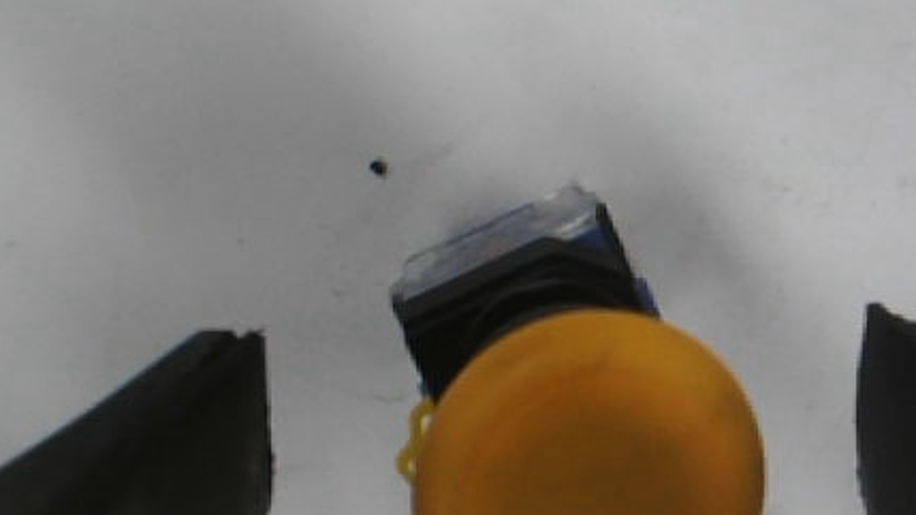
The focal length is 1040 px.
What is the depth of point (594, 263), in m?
0.155
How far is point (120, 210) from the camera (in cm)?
17.2
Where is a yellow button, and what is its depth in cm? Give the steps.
Pixel: (592, 473)
Endpoints: (415, 485), (763, 485)
Span in the image = 763 - 415 = 348 px
Actual span: about 3.8 cm
Distance = focal length * actual span / span in the image = 1040 * 3.8 / 348 = 11.4 cm
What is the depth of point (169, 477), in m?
0.090
